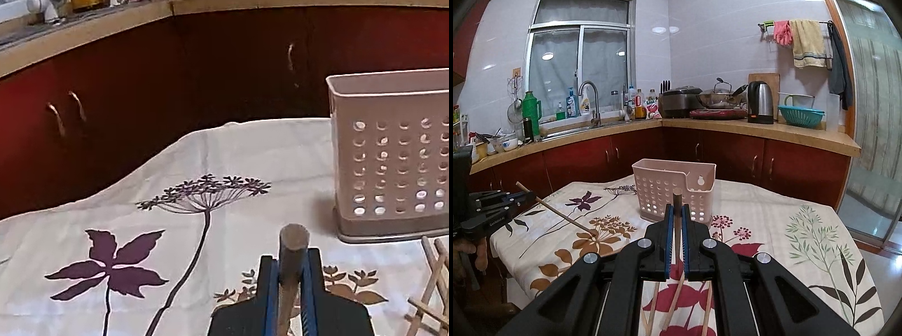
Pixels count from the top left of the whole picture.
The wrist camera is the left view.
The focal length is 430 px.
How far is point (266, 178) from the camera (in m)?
0.547
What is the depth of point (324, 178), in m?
0.521
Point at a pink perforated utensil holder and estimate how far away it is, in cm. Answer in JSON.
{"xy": [425, 153], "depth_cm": 36.1}
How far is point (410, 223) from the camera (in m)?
0.393
